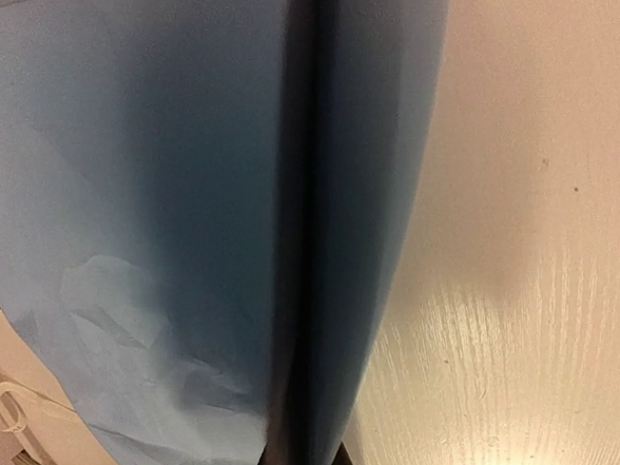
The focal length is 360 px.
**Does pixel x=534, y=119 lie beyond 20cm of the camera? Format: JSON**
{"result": false}

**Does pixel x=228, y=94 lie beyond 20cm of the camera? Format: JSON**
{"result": false}

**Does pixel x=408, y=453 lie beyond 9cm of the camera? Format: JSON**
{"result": true}

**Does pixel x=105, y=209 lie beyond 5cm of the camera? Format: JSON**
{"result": true}

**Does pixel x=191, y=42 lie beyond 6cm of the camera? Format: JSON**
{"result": true}

